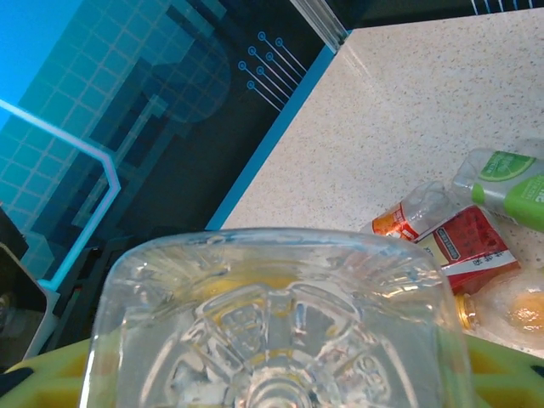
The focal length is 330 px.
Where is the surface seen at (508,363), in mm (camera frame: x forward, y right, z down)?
(63, 45, 30)

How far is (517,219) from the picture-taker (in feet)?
0.979

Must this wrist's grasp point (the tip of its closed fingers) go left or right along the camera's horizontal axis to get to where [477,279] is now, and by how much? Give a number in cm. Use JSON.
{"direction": "right", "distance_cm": 17.9}

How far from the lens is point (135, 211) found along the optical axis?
689 millimetres

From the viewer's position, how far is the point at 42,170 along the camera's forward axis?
0.584 m

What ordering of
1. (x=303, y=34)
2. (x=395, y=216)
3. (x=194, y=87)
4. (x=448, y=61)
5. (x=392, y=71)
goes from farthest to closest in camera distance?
(x=303, y=34)
(x=194, y=87)
(x=392, y=71)
(x=448, y=61)
(x=395, y=216)

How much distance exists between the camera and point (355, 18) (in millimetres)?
679

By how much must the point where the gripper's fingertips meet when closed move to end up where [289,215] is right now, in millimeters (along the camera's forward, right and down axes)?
(483, 27, -21)

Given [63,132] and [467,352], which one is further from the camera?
[63,132]

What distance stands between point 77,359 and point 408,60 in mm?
608

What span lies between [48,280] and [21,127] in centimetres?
30.0

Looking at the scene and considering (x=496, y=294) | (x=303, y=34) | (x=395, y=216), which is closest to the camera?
(x=496, y=294)

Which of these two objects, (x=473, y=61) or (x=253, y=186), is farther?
(x=253, y=186)

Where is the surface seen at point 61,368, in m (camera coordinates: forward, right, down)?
(0.063, -0.041, 0.031)

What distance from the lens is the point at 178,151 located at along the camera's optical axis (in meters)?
0.692

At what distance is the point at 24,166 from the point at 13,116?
0.084m

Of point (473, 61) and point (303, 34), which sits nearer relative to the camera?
point (473, 61)

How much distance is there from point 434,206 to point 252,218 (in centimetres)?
36.8

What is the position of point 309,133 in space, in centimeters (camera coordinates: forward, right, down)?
(64.2, 7.0, -14.3)

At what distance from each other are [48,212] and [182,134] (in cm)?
28.9

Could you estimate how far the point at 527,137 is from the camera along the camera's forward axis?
363mm

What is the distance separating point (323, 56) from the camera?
2.479 ft

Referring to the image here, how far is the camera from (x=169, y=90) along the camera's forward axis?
2.104 feet

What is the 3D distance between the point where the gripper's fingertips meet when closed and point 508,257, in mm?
269

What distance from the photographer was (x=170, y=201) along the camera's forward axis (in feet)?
2.360

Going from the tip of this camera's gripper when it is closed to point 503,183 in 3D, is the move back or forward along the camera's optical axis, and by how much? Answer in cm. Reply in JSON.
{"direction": "forward", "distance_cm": 21.0}

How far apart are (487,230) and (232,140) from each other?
558 millimetres
